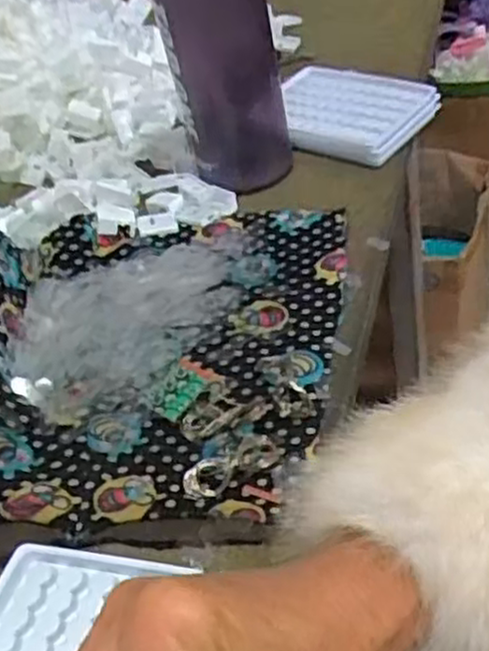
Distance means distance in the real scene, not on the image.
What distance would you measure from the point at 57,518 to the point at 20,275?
0.675 feet

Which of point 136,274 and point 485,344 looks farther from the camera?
point 136,274

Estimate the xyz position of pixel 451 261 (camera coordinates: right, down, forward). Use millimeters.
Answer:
(304, -92, 1104)

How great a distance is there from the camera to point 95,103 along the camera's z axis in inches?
26.66

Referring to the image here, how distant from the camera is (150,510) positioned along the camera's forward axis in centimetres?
36.9

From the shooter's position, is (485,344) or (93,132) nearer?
(485,344)

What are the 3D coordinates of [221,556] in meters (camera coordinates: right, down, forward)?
(-0.012, 0.110, 0.347)

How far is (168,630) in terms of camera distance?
19.3 centimetres

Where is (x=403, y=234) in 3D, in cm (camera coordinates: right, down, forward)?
(21.9, -12.0, 104.1)

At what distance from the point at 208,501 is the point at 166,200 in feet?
0.909

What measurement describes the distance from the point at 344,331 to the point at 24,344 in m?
0.194

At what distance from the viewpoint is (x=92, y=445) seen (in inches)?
16.17

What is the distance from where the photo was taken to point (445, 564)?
0.225 meters

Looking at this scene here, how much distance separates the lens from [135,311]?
48.6cm

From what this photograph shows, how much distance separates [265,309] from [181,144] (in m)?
0.215

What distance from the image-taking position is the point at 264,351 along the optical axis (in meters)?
0.440

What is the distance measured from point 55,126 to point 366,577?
54.0 cm

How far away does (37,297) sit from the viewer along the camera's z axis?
0.501 m

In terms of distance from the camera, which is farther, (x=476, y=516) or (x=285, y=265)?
(x=285, y=265)

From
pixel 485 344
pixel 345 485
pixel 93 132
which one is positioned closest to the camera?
pixel 345 485

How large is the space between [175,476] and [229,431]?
0.036 meters

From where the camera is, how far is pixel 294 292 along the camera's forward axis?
1.560 ft

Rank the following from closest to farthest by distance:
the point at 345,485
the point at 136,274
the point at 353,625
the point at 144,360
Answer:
1. the point at 353,625
2. the point at 345,485
3. the point at 144,360
4. the point at 136,274
